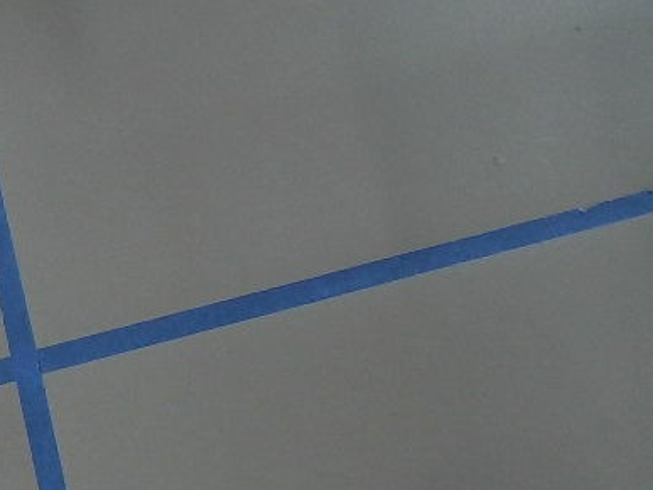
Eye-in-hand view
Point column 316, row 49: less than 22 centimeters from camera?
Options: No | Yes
No
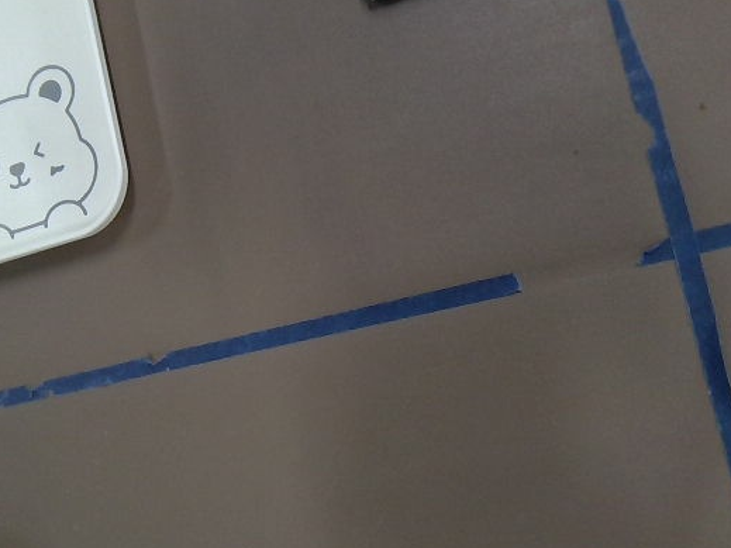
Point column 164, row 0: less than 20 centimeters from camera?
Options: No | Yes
No
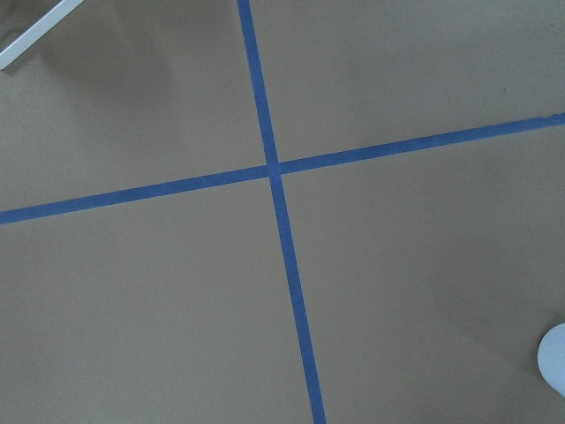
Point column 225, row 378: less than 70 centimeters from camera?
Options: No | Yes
Yes
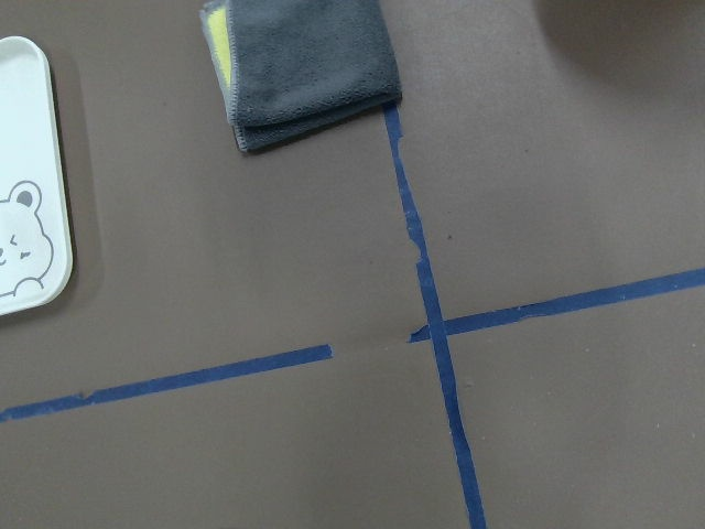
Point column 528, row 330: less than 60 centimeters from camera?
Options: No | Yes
Yes
